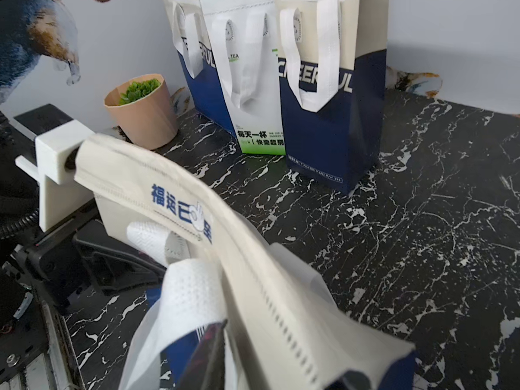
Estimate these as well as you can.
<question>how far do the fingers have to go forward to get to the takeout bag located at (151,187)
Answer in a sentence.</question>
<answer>To be level with the takeout bag located at (151,187), the gripper must still advance 72 mm.</answer>
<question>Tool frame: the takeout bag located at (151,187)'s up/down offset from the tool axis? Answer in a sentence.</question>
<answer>In end-effector coordinates, the vertical delta from the gripper's pointing axis to the takeout bag located at (151,187) is 9 mm up.</answer>
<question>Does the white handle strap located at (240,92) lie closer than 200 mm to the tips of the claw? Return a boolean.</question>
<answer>False</answer>
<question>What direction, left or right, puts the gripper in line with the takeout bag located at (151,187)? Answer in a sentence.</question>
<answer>Aligning the TCP with the takeout bag located at (151,187) requires a shift to the left.</answer>
